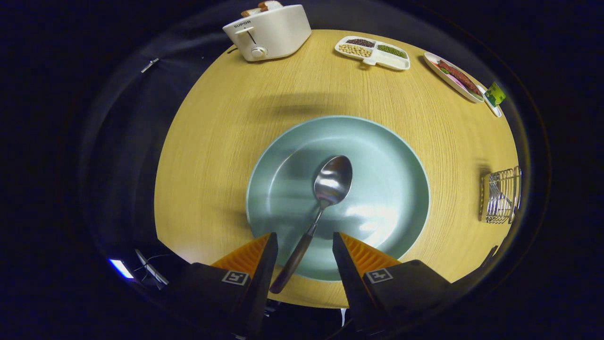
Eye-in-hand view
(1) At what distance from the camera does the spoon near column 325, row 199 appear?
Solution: around 0.170 m
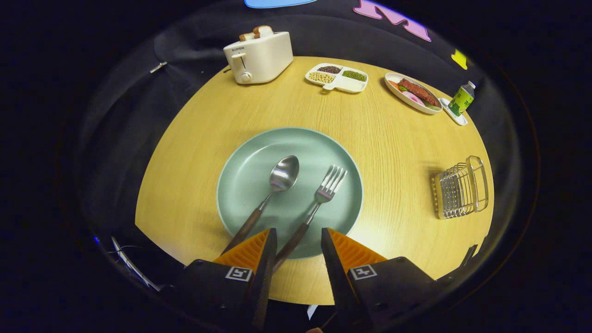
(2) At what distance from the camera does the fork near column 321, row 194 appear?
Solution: around 0.211 m
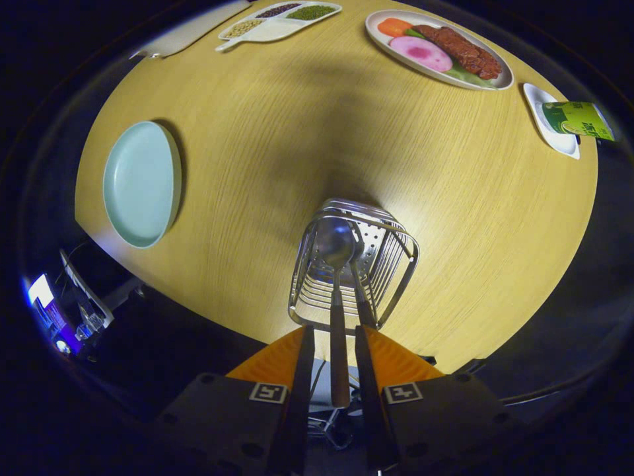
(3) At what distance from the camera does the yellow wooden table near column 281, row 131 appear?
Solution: around 0.204 m
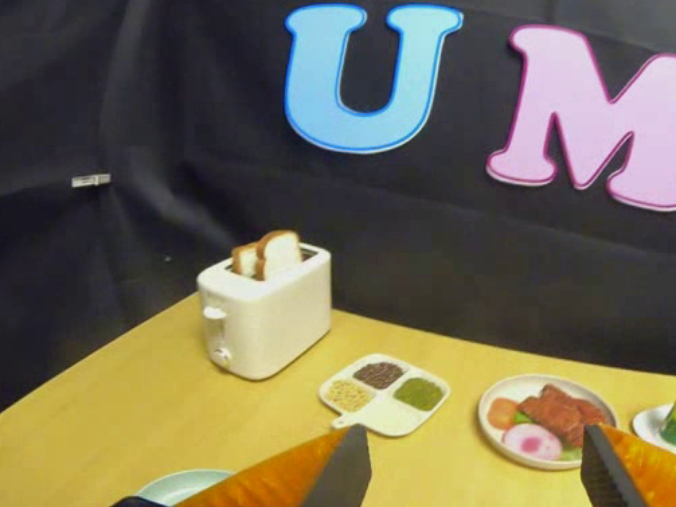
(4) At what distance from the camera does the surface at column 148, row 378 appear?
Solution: around 0.640 m
